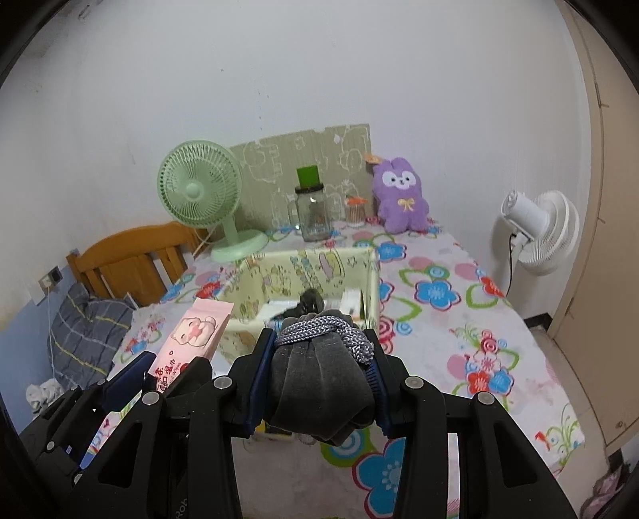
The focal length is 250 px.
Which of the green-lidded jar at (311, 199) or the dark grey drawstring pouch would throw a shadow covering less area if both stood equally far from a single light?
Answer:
the dark grey drawstring pouch
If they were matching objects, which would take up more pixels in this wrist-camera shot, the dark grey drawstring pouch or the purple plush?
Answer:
the dark grey drawstring pouch
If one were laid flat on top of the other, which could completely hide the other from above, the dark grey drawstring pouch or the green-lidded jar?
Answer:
the green-lidded jar
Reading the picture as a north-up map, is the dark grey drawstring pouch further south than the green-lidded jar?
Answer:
yes
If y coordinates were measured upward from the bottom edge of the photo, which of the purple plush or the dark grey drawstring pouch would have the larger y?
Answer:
the purple plush
